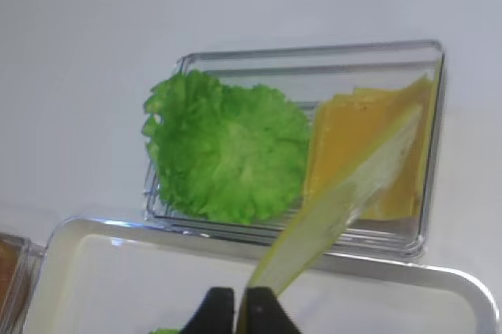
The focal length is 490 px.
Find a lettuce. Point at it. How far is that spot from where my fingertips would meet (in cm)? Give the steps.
Where the fingertips would meet: at (240, 323), depth: about 12.2 cm
Lettuce: at (227, 147), depth: about 38.1 cm
Ahead = object depth - fingertip depth = 38.1 - 12.2 = 25.9 cm
Right of the fingertips: about -1.2 cm
Down from the fingertips: about -8.6 cm
Total distance = sqrt(ahead^2 + right^2 + down^2) = sqrt(25.9^2 + (-1.2)^2 + (-8.6)^2) = 27.3 cm
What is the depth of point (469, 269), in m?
0.321
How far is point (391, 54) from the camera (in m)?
0.325
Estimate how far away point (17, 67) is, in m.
0.569
